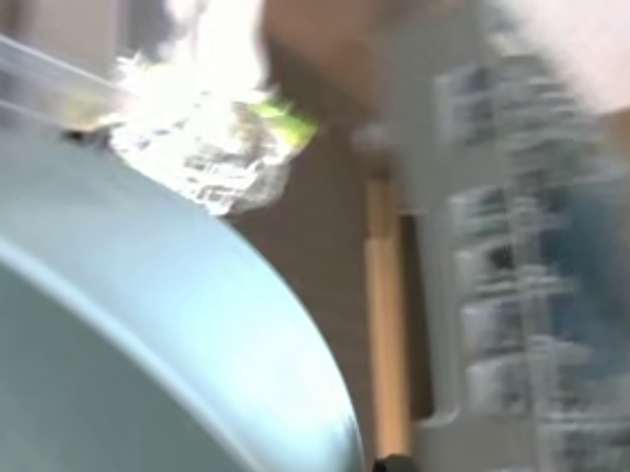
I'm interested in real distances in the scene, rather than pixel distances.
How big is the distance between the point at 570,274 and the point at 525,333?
0.550 feet

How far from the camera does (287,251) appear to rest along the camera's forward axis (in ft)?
1.41

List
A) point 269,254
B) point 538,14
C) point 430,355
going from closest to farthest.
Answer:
point 269,254, point 430,355, point 538,14

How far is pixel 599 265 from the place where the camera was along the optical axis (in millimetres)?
627

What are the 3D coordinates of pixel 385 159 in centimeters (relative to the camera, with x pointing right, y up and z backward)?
(5.3, 5.7, -54.7)

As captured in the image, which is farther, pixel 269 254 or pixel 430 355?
pixel 430 355

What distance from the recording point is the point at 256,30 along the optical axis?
0.45 meters

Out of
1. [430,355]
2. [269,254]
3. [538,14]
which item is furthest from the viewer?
[538,14]

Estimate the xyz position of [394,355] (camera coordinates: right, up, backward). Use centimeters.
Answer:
(5.4, -8.1, -49.8)

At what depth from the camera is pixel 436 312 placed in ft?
1.66

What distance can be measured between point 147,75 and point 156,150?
0.107ft

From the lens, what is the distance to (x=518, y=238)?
491 mm

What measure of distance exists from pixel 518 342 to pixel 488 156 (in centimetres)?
13.1

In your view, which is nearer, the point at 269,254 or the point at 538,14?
the point at 269,254

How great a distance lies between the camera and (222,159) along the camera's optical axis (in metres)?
0.34

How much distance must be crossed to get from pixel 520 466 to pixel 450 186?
0.20 meters

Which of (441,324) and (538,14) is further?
(538,14)

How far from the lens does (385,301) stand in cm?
50.6

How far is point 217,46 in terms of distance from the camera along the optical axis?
1.289ft

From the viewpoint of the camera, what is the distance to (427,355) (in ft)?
1.64

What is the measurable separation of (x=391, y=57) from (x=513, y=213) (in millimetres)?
165

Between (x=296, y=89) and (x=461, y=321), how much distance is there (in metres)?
0.19

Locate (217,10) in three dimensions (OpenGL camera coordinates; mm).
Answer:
(-51, 120, -392)
